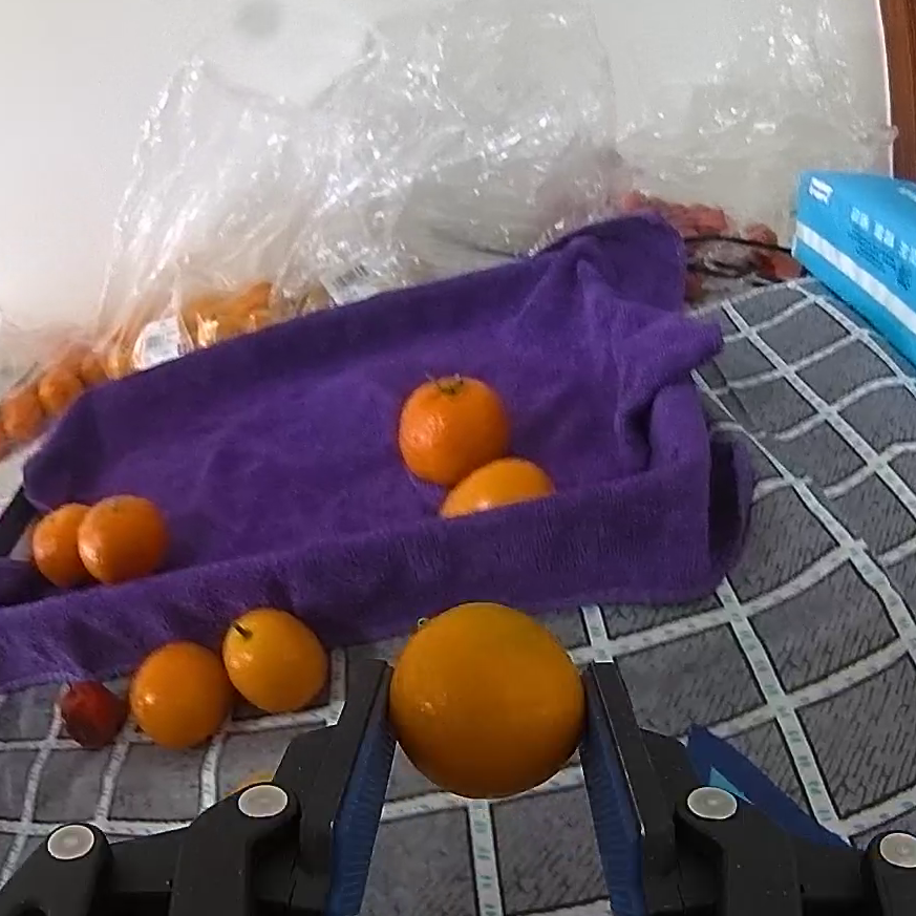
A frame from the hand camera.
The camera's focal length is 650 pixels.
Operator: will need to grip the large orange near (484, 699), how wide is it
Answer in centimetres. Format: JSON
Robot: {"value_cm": 3.1}
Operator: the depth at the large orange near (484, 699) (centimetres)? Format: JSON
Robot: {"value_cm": 9.7}
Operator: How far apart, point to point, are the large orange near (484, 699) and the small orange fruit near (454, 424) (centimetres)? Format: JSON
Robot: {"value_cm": 15.1}
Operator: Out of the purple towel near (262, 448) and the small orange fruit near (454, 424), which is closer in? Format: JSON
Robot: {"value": "small orange fruit"}
